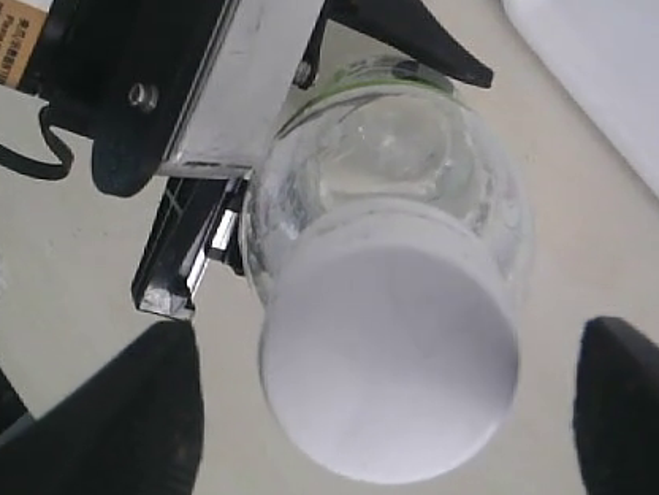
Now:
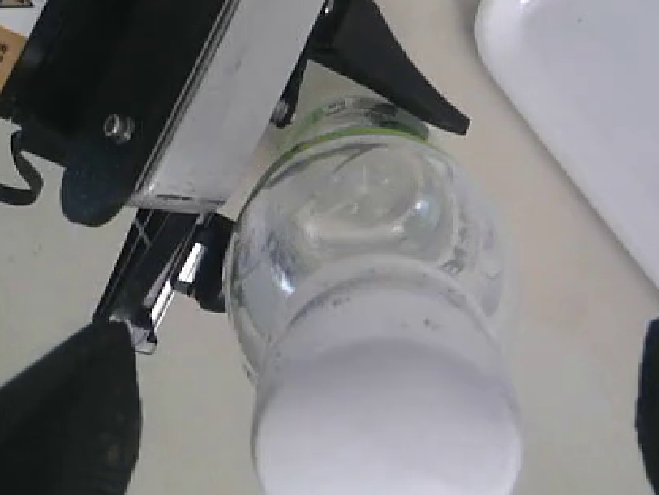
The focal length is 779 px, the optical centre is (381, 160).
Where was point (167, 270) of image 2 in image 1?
[200, 238]
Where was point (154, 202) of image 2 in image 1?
[183, 169]
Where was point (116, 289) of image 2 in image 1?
[151, 259]
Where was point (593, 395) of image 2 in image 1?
hidden
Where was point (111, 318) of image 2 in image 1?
[148, 289]
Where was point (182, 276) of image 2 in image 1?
[216, 244]
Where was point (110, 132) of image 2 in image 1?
[135, 101]
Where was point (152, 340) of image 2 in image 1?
[190, 307]
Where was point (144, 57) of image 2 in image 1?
[164, 24]
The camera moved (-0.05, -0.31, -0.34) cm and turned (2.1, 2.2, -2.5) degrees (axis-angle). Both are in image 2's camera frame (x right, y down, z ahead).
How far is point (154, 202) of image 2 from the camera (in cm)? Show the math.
In image 1: (183, 169)
Lens distortion: small
With the camera's turn undone = (183, 169) rotated by (-2.1, -2.2, 2.5) degrees = (150, 188)
Parallax in y = 188 − 202 = -14 px
Pixels from centre = 188 − 160 = 28 px
Depth = (focal length × move down − pixels from centre × move ahead) ÷ parallax = (779 × (-0.31) − 28 × (-0.34)) ÷ (-14) = (-241.49 − (-9.52)) ÷ (-14) = -231.97 ÷ (-14) = 16.6 cm
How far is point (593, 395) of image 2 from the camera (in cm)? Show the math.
In image 1: hidden, so can't triangulate
Estimated depth ≈ 31.7 cm
